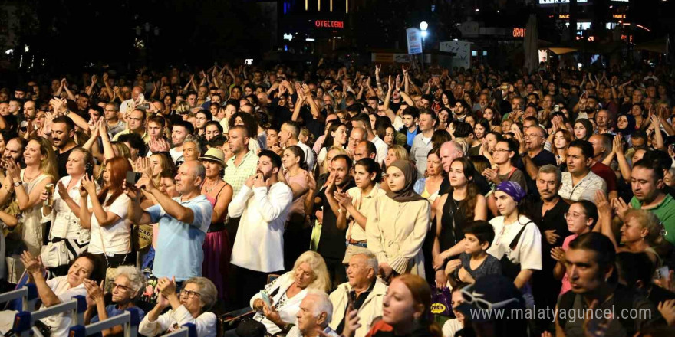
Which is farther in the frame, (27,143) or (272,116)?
(272,116)

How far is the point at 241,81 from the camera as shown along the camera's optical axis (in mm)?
23094

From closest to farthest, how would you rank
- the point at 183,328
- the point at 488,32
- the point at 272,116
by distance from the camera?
the point at 183,328 < the point at 272,116 < the point at 488,32

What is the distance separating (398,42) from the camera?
67250mm

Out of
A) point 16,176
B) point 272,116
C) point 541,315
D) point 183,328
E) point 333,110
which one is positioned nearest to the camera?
point 183,328

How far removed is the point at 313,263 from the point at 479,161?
2.63 m

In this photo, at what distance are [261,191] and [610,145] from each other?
4.19 meters

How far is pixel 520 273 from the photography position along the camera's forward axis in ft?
22.8

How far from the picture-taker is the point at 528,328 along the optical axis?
494 centimetres

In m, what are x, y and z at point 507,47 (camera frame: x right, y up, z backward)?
(13.93, 9.97, -74.62)

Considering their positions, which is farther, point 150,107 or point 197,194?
point 150,107

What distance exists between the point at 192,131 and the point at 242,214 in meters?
3.25

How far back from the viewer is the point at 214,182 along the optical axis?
8531 mm

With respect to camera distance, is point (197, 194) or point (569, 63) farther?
point (569, 63)

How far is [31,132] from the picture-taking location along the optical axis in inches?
508

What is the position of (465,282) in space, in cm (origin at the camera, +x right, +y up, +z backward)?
(92, -82, -653)

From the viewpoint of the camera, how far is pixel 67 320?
6543 mm

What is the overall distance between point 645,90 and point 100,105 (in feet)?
34.9

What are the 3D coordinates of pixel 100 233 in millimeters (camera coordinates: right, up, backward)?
(-2058, -562, -7891)

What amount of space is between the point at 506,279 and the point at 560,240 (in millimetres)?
3278

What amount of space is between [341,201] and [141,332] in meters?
2.00

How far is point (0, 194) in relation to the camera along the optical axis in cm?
874

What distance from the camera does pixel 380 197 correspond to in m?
7.66
